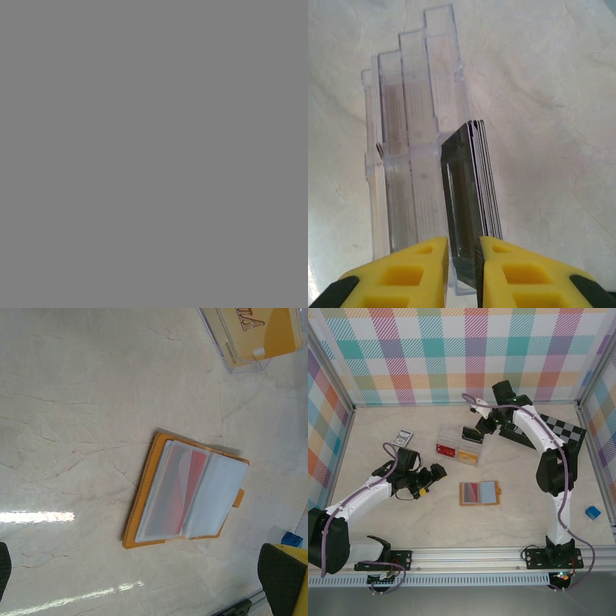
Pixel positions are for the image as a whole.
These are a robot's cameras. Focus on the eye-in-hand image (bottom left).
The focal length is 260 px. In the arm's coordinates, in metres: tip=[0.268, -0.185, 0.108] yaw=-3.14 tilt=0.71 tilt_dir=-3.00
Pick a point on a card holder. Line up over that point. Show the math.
Card holder: pixel (187, 499)
Going straight down, the gripper lands at: (36, 479)
Offset right in the picture ≈ 0.138 m
Offset up in the picture ≈ -0.060 m
Picture right, in the arm's axes = (cos(yaw), sin(yaw)) = (cos(-3.14), sin(-3.14)) = (-1.000, -0.002)
Picture up, in the arm's axes = (-sin(yaw), cos(yaw)) = (0.002, -1.000)
Move = offset right · picture right + offset up · picture up = 0.138 · (-1.000, -0.002) + (-0.060) · (0.002, -1.000) = (-0.138, 0.060) m
Goal = tip + move = (0.268, -0.185) + (-0.138, 0.060) = (0.130, -0.125) m
Length of the move = √((-0.138)² + 0.060²) = 0.150 m
Lined up to begin with (within 0.02 m)? 0.150 ≥ 0.02, so no
